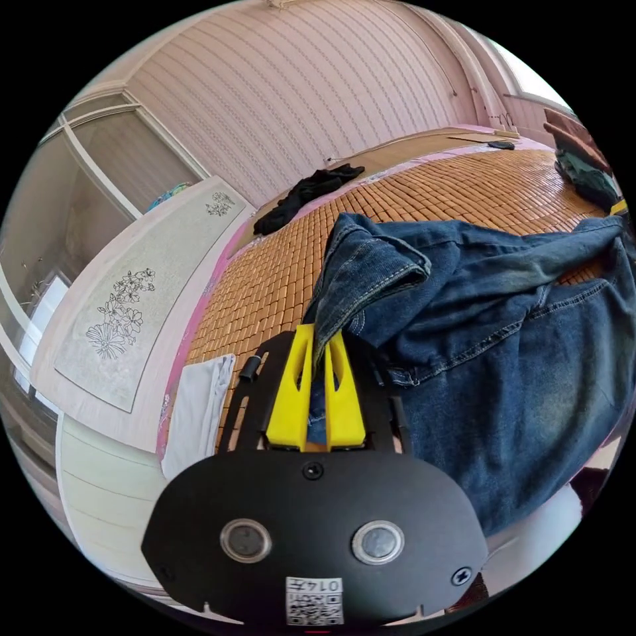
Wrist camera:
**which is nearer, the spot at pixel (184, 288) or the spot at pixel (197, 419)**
Looks like the spot at pixel (197, 419).

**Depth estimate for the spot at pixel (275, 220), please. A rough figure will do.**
Close to 1.01 metres.

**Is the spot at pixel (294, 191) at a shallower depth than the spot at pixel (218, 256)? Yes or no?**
yes

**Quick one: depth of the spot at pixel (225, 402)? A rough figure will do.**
Its depth is about 0.42 metres.

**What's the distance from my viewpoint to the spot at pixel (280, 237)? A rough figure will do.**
It's roughly 0.90 metres from the lens.

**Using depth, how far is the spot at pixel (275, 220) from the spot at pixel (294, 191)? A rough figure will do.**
Roughly 0.28 metres in a straight line.

